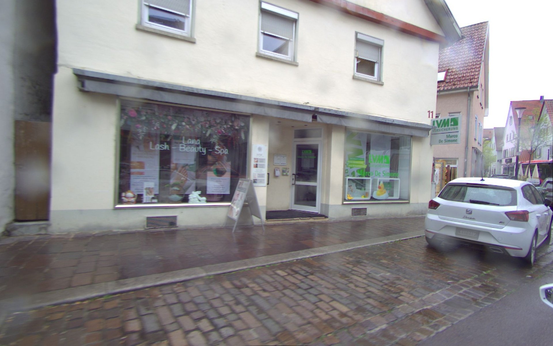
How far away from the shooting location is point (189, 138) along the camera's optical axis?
6898 mm

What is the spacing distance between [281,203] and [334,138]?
2.51 m

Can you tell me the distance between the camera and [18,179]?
5.28 meters

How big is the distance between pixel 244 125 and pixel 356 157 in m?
3.54

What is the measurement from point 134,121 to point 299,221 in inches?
183

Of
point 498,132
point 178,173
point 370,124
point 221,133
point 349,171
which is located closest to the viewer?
point 178,173

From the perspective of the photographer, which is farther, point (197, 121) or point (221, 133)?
point (221, 133)

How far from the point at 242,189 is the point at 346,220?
10.9ft

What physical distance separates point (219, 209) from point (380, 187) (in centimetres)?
509

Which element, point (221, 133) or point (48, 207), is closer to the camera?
point (48, 207)

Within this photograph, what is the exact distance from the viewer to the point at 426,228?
565 cm

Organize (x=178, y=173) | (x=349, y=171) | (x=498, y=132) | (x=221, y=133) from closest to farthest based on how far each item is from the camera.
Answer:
(x=178, y=173)
(x=221, y=133)
(x=349, y=171)
(x=498, y=132)

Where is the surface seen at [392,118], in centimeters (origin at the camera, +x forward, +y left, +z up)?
(858, -346, 166)

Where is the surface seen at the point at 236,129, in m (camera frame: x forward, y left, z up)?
(7.16, 1.05, 1.09)

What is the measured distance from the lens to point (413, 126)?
9158mm

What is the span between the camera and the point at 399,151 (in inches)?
385

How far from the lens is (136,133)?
6.37 m

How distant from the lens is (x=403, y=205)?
30.9 feet

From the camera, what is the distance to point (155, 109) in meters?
6.26

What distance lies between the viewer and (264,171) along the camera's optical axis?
284 inches

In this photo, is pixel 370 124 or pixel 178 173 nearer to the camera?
pixel 178 173

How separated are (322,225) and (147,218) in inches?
181

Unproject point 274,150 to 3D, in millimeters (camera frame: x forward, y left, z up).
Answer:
(8660, 127, 705)
